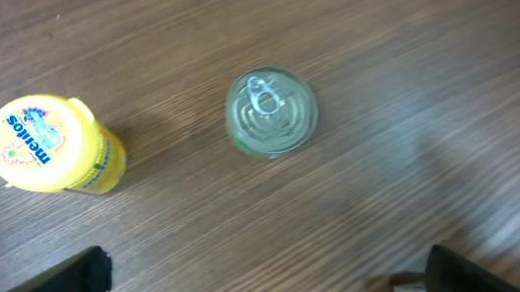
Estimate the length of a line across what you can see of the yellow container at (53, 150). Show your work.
Real span ~ 5.4 cm
Opposite edges: (54, 191), (57, 96)
Apparent span = sqrt((57 - 54)**2 + (191 - 96)**2) = 95 px
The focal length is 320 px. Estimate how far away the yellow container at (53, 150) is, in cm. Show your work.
Distance from the camera = focal length * real span / apparent span = 320 * 5.4 / 95 = 18.2 cm
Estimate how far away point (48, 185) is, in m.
0.176
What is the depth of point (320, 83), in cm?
31.6
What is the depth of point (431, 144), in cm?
32.5
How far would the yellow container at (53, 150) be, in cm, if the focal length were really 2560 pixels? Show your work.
Distance from the camera = focal length * real span / apparent span = 2560 * 5.4 / 95 = 145.5 cm
